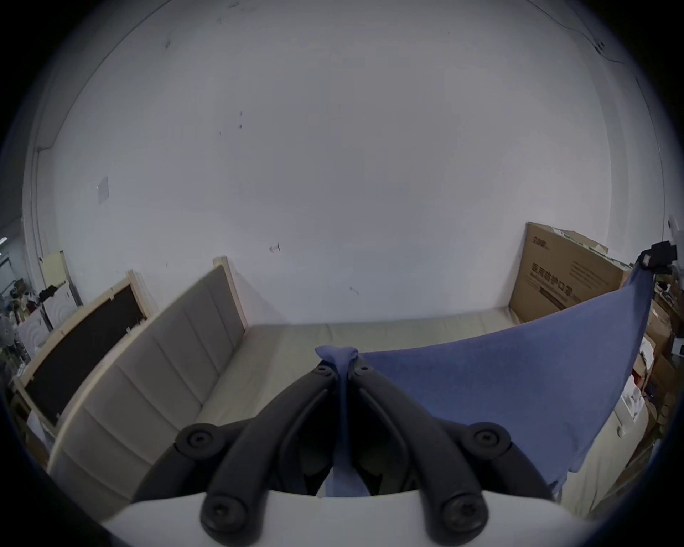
distance camera the point at (337, 235) approximately 813 mm
depth of the point at (264, 364) approximately 739 mm
What is the depth value of the point at (304, 350)? approximately 814 mm
Could you estimate how much farther the point at (192, 188) is from the camera than the point at (188, 384)? approximately 229 mm
How much distance separates the camera from the point at (270, 369)? approximately 717 mm
What is the depth value of the point at (347, 290)? approximately 913 mm
Please determine how far apart the point at (270, 369) and the point at (192, 188) are. approximately 882 mm
